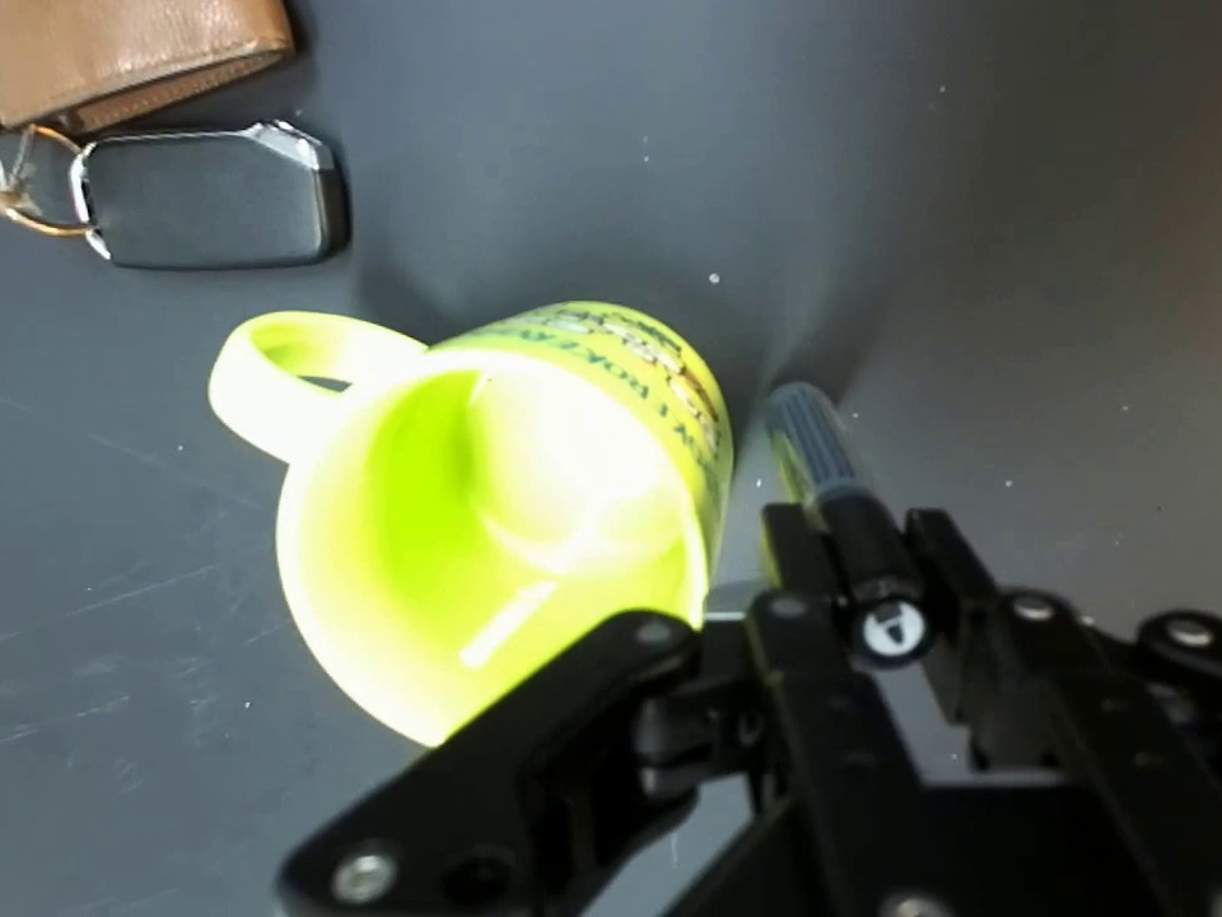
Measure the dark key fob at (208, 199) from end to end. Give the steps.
Actual span: about 7.4 cm
Endpoints: (78, 211), (342, 188)
Span in pixels = sqrt((342 - 78)^2 + (211 - 188)^2) = 265 px
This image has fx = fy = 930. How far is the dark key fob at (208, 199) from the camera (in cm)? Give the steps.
Depth = focal length * actual span / span in pixels = 930 * 7.4 / 265 = 26.0 cm
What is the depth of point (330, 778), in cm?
31.8
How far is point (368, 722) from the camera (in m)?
0.310
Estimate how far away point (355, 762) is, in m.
0.315
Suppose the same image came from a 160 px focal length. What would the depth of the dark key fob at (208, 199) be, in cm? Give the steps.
Depth = focal length * actual span / span in pixels = 160 * 7.4 / 265 = 4.5 cm
